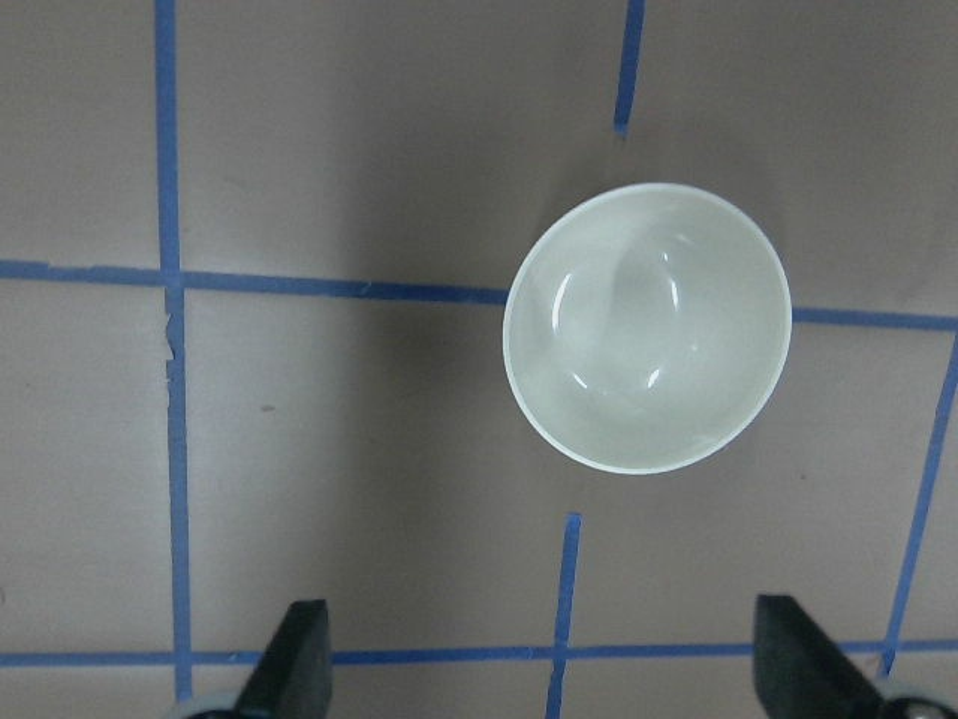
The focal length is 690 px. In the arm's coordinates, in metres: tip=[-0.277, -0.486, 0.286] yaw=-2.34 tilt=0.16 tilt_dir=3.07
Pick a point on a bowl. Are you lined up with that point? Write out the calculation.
Bowl: at (647, 325)
Spot straight below the gripper: (454, 348)
Error right in the picture ≈ 0.125 m
Error up in the picture ≈ 0.011 m
Picture right, in the arm's axes = (cos(yaw), sin(yaw)) = (cos(-2.34), sin(-2.34)) = (-0.696, -0.718)
Picture up, in the arm's axes = (-sin(yaw), cos(yaw)) = (0.718, -0.696)
Move = error right × picture right + error up × picture up = 0.125 × (-0.696, -0.718) + 0.011 × (0.718, -0.696) = (-0.079, -0.097) m
New position = tip + move = (-0.277, -0.486) + (-0.079, -0.097) = (-0.356, -0.583) m
Distance to move = √((-0.079)² + (-0.097)²) = 0.125 m
Lined up (within 0.02 m)? 0.125 ≥ 0.02, so no
